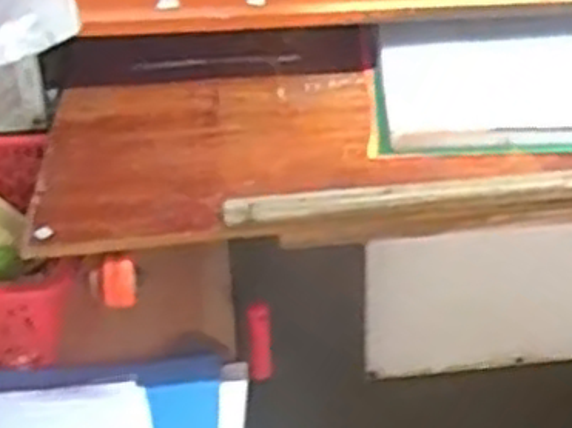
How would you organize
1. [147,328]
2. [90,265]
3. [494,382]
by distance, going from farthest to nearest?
[494,382] → [147,328] → [90,265]

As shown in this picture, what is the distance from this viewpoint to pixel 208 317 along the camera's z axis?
1.352 metres

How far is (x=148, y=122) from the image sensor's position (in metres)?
1.261

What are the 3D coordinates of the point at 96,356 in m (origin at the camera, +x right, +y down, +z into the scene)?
(-0.230, 0.173, 1.225)

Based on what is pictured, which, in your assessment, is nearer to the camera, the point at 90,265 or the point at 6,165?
the point at 90,265

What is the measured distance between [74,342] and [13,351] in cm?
7.0

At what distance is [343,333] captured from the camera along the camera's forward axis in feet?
5.317

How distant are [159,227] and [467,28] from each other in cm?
55.9

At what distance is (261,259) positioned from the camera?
1.448 metres

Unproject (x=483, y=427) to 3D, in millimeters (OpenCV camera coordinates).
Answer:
(377, 405, 1821)

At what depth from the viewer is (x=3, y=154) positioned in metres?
1.367

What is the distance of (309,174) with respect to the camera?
1.144 metres

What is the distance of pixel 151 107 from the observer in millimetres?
1292

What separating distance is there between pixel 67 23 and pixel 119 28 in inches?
12.00

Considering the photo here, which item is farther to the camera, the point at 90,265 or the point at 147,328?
the point at 147,328

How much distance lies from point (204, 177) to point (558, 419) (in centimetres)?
102.7

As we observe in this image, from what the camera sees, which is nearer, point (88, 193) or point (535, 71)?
point (88, 193)

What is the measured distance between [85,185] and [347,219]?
307 mm

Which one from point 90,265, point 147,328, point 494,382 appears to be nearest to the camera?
point 90,265

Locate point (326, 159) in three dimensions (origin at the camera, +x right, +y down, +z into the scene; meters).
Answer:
(0.050, -0.068, 1.177)

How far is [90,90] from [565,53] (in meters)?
0.671

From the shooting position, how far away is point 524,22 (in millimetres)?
1334

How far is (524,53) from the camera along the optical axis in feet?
4.388
